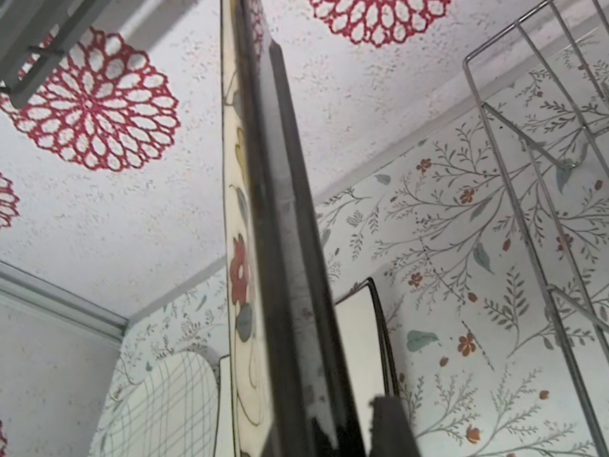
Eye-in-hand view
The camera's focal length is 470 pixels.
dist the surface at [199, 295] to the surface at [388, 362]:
40.0 centimetres.
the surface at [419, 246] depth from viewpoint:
46.6 centimetres.
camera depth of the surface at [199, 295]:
74.1 centimetres.
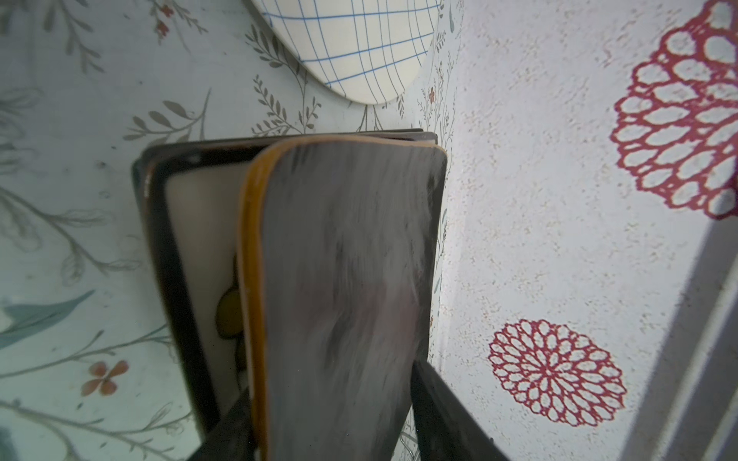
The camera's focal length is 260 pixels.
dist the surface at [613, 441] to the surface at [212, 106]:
62.8 centimetres.
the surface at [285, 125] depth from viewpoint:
14.9 centimetres.
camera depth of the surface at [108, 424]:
10.6 centimetres.
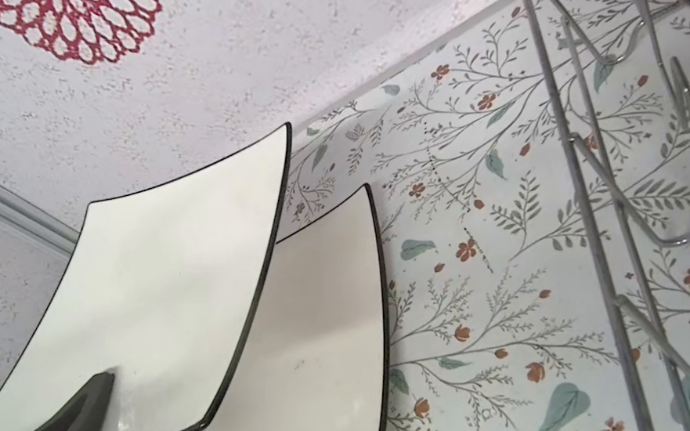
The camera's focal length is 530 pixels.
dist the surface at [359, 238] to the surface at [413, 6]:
25.1 centimetres.
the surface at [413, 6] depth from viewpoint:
56.0 centimetres.
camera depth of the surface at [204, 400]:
28.3 centimetres.
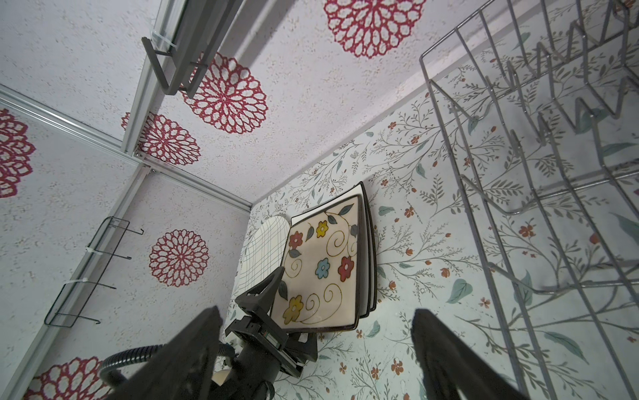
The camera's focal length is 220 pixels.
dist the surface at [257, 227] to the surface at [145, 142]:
41.5 centimetres.
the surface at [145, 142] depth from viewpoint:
68.2 centimetres.
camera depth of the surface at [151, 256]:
66.7 centimetres.
